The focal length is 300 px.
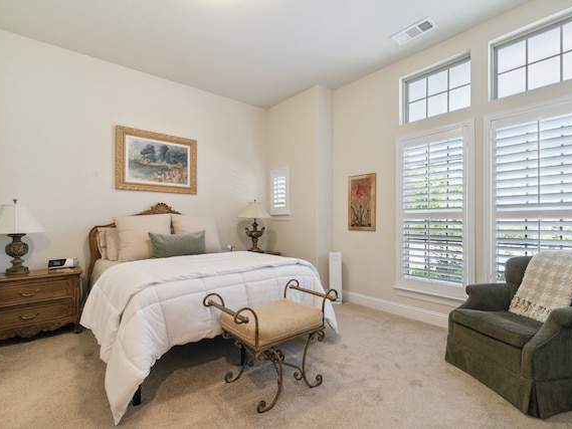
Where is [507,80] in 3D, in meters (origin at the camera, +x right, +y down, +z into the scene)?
(2.12, -1.28, 2.79)

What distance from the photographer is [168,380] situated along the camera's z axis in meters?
2.15

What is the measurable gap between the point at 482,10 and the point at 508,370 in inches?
117

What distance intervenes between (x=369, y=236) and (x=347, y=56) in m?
2.21

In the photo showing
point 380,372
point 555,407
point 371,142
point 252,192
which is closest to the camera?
point 555,407

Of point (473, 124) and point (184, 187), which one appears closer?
point (473, 124)

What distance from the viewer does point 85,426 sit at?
1.68 m

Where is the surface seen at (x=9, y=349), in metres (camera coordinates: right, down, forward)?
(-2.45, 1.20, 2.72)

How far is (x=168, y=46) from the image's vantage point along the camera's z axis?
331 cm

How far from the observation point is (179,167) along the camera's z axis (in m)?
4.20

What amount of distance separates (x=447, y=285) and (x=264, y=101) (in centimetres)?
374

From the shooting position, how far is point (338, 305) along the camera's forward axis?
394 cm

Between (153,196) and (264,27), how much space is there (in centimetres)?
247

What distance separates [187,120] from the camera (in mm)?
4306

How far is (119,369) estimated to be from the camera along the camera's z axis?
176cm

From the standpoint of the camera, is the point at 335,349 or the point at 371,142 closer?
the point at 335,349

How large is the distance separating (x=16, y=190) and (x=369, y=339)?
3.84 m

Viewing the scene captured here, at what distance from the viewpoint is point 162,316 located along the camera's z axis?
1.98 metres

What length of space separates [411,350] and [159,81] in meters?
4.34

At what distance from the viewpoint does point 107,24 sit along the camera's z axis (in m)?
2.95

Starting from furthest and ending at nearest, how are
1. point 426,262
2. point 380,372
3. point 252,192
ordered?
point 252,192, point 426,262, point 380,372

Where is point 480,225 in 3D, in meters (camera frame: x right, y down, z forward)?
(1.90, 0.11, 2.86)

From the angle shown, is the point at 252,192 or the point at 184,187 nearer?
the point at 184,187
